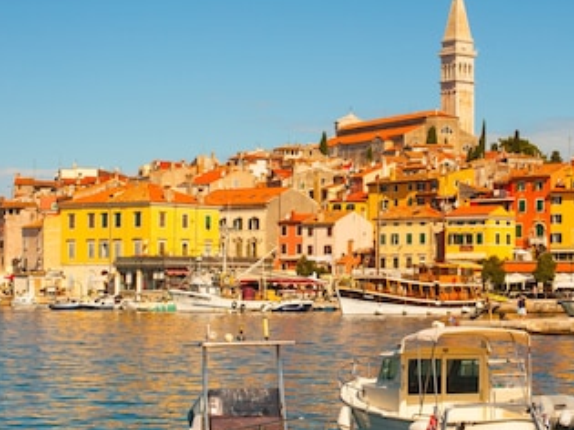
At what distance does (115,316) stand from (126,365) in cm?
3817

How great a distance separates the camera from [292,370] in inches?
1571

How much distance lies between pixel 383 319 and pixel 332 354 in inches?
1034

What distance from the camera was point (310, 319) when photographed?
72004mm

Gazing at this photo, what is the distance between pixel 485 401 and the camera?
72.9ft

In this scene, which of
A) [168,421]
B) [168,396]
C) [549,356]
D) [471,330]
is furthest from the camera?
[549,356]

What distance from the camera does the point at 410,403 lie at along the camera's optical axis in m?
23.0

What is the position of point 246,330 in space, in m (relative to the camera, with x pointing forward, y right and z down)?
(61.24, -1.97, 5.74)

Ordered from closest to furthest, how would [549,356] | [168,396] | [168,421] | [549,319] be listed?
[168,421] < [168,396] < [549,356] < [549,319]

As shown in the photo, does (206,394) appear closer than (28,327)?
Yes

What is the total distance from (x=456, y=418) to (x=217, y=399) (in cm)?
441

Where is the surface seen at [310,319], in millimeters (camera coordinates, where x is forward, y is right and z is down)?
(72004, 1395, 6140)

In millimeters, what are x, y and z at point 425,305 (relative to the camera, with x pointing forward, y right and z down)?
(77167, 8741, 5709)

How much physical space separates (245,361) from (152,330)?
2055 cm

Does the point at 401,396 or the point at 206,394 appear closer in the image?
the point at 206,394

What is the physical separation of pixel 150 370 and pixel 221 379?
4.63m

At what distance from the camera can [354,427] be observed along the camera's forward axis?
23.8 m

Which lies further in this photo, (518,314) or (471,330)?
(518,314)

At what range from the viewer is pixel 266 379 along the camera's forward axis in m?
35.8

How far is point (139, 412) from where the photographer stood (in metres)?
30.0

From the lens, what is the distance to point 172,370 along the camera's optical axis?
40727 mm

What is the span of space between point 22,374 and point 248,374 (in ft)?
24.9

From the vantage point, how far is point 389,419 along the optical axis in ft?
75.1
